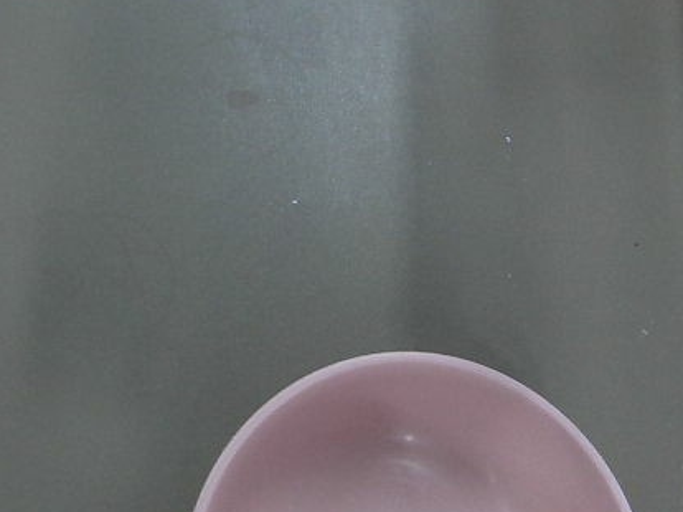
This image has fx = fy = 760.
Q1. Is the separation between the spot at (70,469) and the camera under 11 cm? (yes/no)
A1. no

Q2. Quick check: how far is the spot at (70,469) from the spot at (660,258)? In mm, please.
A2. Roughly 242 mm in a straight line.

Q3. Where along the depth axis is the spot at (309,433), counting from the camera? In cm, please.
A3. It's 26.0 cm away.

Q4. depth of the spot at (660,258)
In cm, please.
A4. Approximately 31.5 cm.

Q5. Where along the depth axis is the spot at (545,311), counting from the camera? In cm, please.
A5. The camera is 30.5 cm from the spot at (545,311).

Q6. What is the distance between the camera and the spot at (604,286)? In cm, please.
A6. It's 31.0 cm away.

